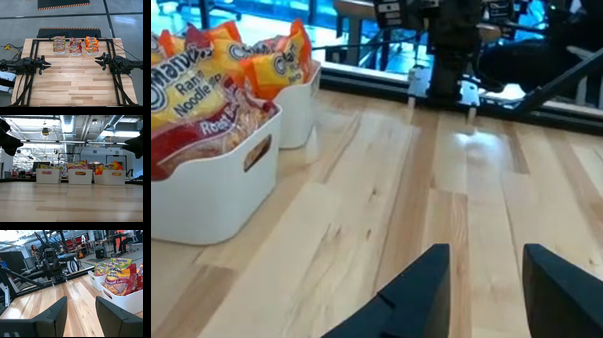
(1) I'm trying to figure out how much farther back the table at (547, 213) is than the spot at (382, 308). Any idea in metres? Round it.
Solution: 0.38 m
(2) Compute the depth of the spot at (361, 331) in camera coordinates. Use metres. Round it.
Solution: 0.06 m
(3) Say the depth of the spot at (366, 157). Use metres. Round it.
Solution: 0.53 m
